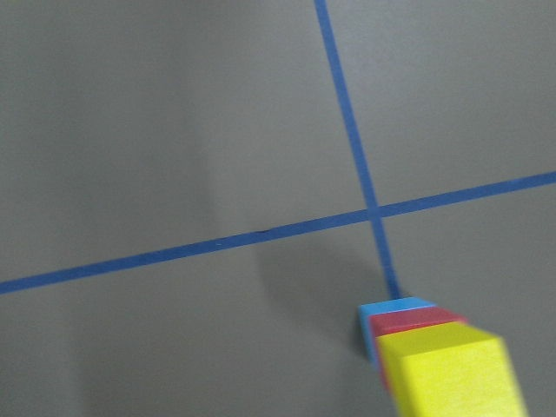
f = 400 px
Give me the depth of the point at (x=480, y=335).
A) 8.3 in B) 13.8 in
A
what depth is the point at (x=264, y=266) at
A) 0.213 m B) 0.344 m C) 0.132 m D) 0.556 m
B
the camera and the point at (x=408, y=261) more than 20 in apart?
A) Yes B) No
B
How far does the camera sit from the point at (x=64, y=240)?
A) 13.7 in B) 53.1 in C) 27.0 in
A
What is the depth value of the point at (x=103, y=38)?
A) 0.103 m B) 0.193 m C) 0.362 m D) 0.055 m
C
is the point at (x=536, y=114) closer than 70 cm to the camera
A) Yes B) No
A
